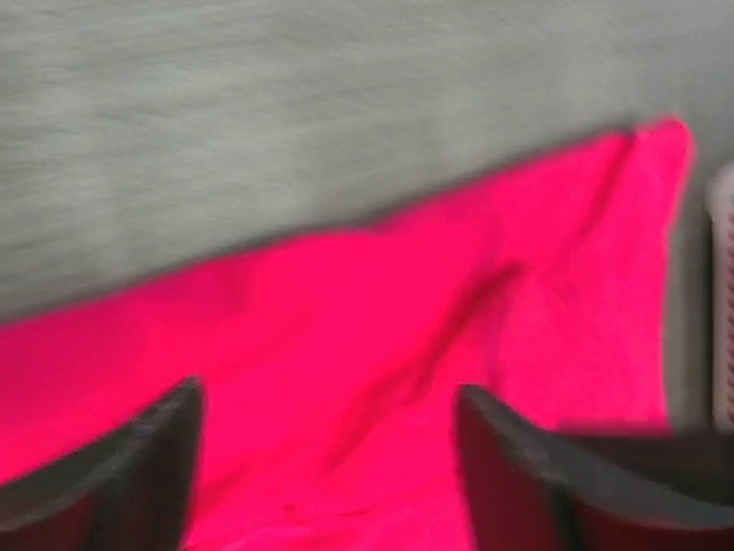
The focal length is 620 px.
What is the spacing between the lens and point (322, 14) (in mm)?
233

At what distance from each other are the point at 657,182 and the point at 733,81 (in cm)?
12.5

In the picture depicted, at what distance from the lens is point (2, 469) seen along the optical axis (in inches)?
6.95

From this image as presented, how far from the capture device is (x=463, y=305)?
0.27m

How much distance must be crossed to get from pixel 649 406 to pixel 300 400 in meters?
0.23

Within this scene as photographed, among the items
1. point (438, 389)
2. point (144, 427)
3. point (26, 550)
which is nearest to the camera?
point (26, 550)

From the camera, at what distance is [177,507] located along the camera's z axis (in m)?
0.12

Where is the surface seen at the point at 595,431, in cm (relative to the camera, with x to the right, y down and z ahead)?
(8.3, 5.7, 22.4)

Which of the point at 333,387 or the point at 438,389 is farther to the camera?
the point at 438,389

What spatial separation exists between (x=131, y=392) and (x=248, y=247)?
0.211ft

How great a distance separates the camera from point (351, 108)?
0.24 metres

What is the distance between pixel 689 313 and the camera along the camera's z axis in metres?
0.39

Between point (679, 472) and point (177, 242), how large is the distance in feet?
0.57

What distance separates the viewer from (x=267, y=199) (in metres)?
0.23

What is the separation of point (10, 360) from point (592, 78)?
28.9cm

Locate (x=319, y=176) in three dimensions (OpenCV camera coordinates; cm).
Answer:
(-1.8, -3.7, 23.7)

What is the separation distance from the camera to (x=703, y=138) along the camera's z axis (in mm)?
381

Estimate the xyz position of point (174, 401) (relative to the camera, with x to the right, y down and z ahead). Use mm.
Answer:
(-39, 26, 124)

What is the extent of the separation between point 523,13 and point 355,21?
3.62 inches

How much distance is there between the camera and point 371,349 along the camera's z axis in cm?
25.0

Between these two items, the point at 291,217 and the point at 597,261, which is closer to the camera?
the point at 291,217

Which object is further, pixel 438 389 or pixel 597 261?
pixel 597 261

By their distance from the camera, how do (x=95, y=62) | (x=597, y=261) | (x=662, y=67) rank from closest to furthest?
(x=95, y=62), (x=597, y=261), (x=662, y=67)
